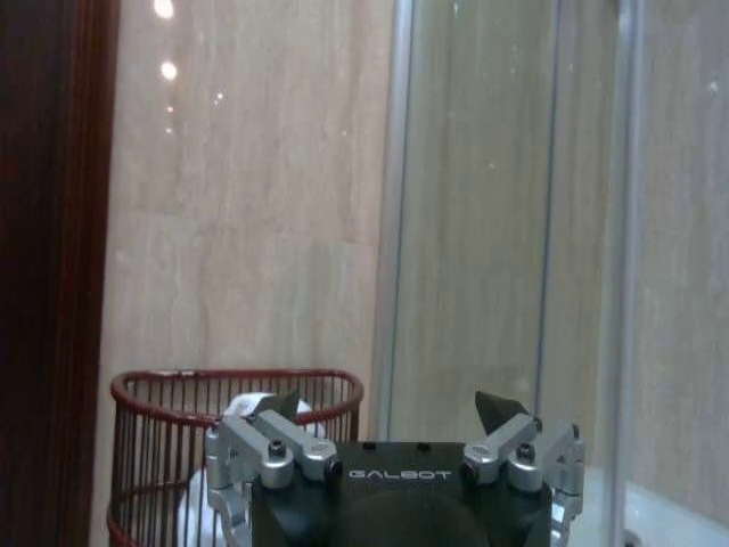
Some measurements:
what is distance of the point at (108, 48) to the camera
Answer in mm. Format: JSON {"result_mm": 568}
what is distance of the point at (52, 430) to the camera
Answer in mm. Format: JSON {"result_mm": 517}
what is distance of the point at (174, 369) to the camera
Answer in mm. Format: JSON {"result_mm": 622}
